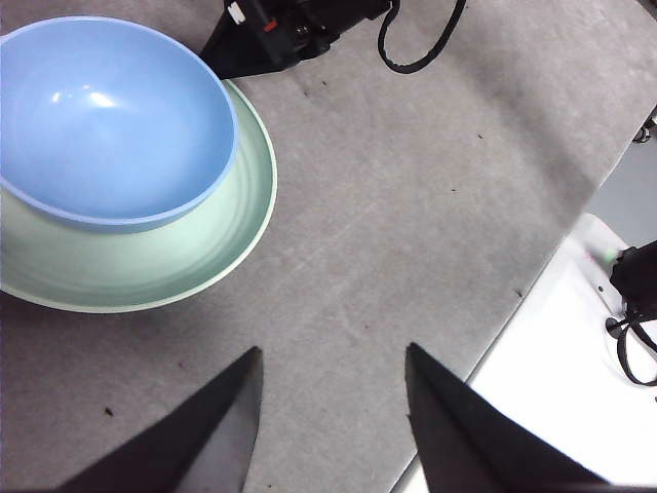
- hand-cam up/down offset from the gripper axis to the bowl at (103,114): up 5 cm
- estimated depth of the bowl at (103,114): 29 cm
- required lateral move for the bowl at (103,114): left
